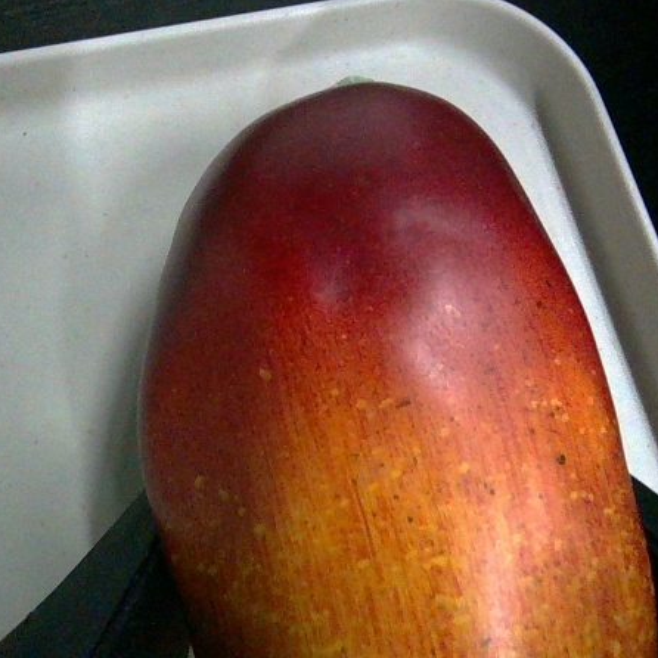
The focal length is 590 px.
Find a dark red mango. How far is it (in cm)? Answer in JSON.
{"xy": [387, 394], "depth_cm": 6.1}
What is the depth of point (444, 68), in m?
0.128
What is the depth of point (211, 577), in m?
0.063
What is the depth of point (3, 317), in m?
0.115
